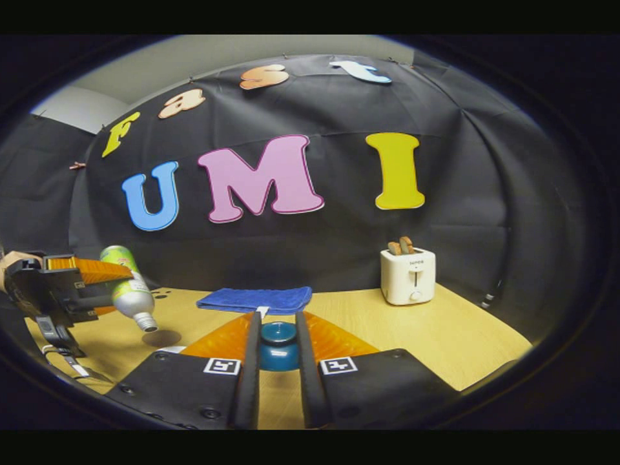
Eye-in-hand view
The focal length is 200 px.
State how much farther from the camera the coaster near (161, 338) is than the blue teacup lid near (278, 330). Answer: around 16.9 centimeters
What's the distance between the white toaster near (408, 276) and the folded blue cloth near (254, 299)? Answer: around 44.3 centimeters
closer to camera: the folded blue cloth near (254, 299) or the white toaster near (408, 276)? Answer: the white toaster
Which is at less depth: the point at (365, 267) or the point at (422, 299)? Answer: the point at (422, 299)
The point at (204, 290) vs the point at (126, 331): how much deeper into the scene is the first? Answer: around 38.1 centimeters
How far is the point at (300, 279) from me, looking through this camera? Answer: around 58.8 centimeters
The blue teacup lid near (278, 330) from the point at (300, 279), distance? Answer: around 48.3 centimeters
